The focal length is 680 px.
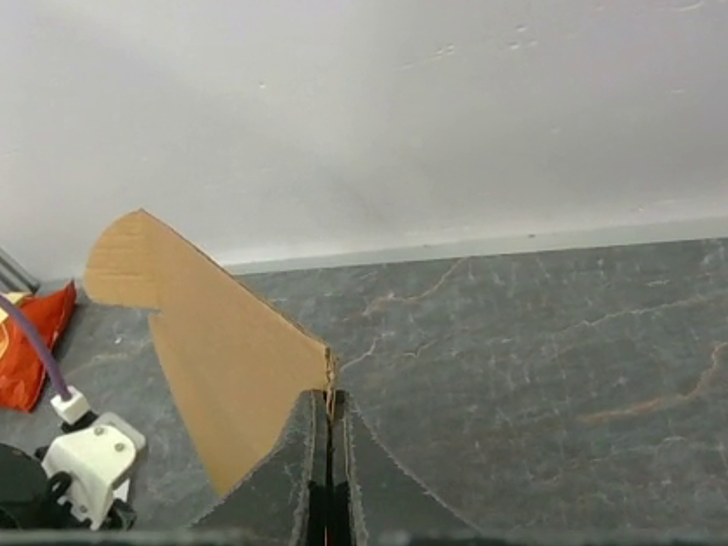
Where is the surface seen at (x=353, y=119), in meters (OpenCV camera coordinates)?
(-0.010, -0.133, 0.605)

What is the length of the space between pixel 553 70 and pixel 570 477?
0.291 metres

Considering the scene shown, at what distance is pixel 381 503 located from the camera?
0.085 meters

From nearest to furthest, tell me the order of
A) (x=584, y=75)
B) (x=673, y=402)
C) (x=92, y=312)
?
1. (x=673, y=402)
2. (x=584, y=75)
3. (x=92, y=312)

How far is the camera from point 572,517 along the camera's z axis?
0.431 meters

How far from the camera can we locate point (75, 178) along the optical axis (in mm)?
798

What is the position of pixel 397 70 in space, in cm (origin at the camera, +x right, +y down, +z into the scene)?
(2.6, -16.0, 55.4)

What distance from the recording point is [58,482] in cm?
44.9

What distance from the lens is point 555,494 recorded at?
0.446m

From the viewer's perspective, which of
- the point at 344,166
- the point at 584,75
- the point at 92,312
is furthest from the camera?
the point at 92,312

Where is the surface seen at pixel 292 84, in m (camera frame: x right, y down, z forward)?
(-0.062, -0.162, 0.597)

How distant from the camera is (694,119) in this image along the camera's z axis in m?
0.506

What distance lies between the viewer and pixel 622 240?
0.569 metres

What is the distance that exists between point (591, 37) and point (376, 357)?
301 mm

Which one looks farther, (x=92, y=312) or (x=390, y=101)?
(x=92, y=312)

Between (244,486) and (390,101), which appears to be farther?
(390,101)

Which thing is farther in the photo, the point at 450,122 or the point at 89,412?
the point at 450,122

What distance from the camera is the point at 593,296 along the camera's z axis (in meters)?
0.543

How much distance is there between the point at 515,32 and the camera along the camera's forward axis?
0.501m

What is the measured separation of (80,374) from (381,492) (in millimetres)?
786

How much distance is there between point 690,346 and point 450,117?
25.6 cm

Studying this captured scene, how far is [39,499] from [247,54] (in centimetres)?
38.9

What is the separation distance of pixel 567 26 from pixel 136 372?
21.53 inches
